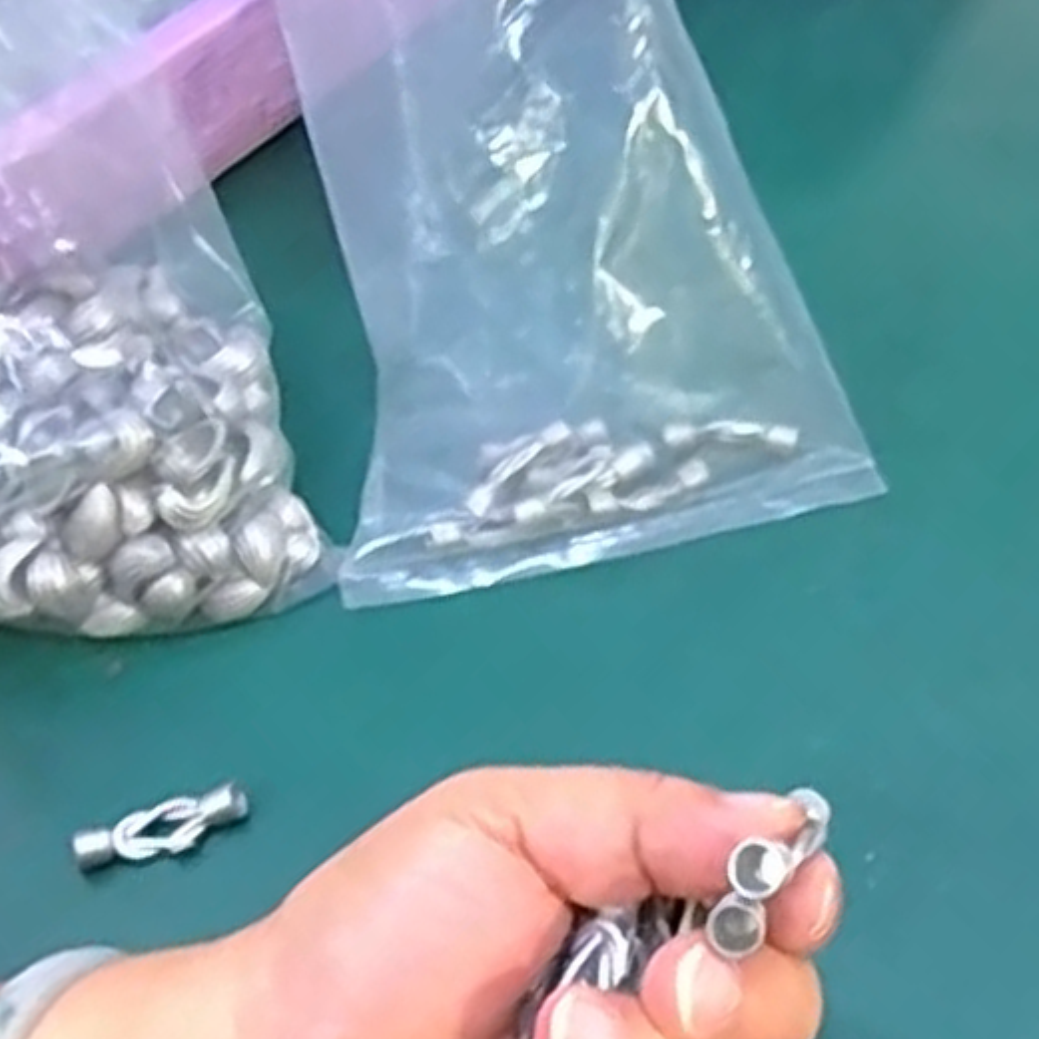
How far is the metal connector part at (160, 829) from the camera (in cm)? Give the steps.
Endpoints: (74, 862), (249, 803)
Actual size ~ 4.3 cm
Apparent size = sqrt((249 - 74)**2 + (862 - 803)**2) = 185 px
Focal length ~ 1370 px
Distance from the camera = focal length * actual size / apparent size = 1370 * 4.3 / 185 = 31.8 cm
